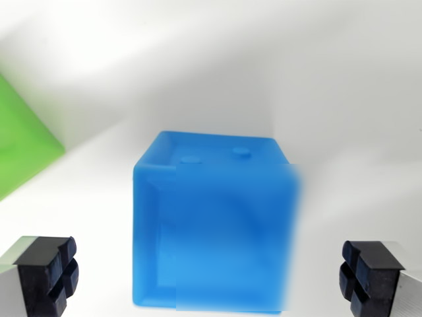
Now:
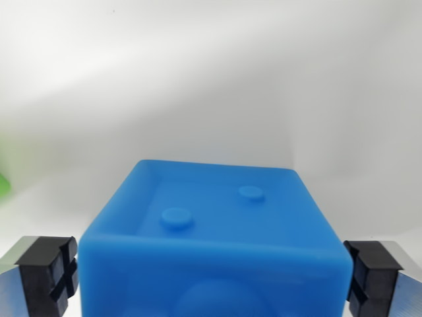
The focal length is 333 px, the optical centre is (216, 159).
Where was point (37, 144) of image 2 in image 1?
[88, 119]
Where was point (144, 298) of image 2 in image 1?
[172, 205]
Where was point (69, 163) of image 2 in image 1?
[110, 133]
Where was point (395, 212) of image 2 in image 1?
[347, 170]
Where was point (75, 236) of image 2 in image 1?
[113, 188]
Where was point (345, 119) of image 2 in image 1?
[309, 100]
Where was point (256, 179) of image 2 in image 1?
[244, 142]
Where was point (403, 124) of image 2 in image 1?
[350, 104]
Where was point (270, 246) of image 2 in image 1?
[250, 172]
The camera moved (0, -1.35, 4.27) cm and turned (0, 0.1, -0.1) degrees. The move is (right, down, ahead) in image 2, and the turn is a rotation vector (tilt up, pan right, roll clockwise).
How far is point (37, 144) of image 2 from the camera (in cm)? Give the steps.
Same point in image 1: (88, 119)
Lens distortion: small
With the camera's turn undone = (88, 119) rotated by (0, -0.1, 0.1) degrees = (87, 119)
Parallax in x = 87 - 37 = 50 px
Pixels from centre = 87 - 216 = -129 px
Depth = (focal length × move right - pixels from centre × move ahead) / parallax = (333 × 0 - (-129) × 4.27) / 50 = (0 - (-550.83)) / 50 = 550.83 / 50 = 11.0 cm
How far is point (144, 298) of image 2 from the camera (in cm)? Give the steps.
Same point in image 1: (172, 205)
Lens distortion: small
With the camera's turn undone = (172, 205) rotated by (0, -0.1, 0.1) degrees = (171, 205)
Parallax in y = 205 - 298 = -93 px
Pixels from centre = 205 - 159 = 46 px
Depth = (focal length × move down - pixels from centre × move ahead) / parallax = (333 × (-1.35) - 46 × 4.27) / (-93) = (-449.55 - 196.42) / (-93) = -645.97 / (-93) = 6.9 cm
